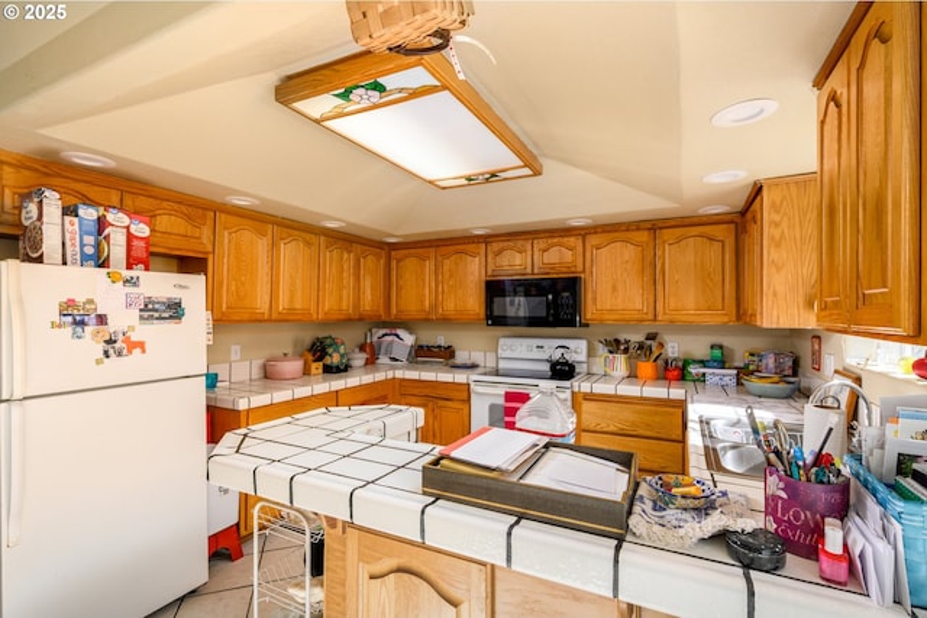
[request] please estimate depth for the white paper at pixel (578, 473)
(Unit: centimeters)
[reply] Approx. 113.8 centimeters
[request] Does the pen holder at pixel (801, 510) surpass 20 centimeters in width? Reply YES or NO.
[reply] NO
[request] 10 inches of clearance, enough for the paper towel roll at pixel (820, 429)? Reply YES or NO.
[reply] YES
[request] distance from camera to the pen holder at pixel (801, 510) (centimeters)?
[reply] Approx. 94.0 centimeters
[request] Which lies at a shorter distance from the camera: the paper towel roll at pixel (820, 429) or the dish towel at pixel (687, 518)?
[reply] The dish towel
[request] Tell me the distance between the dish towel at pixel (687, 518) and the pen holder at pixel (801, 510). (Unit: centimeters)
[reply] Approx. 19.9 centimeters
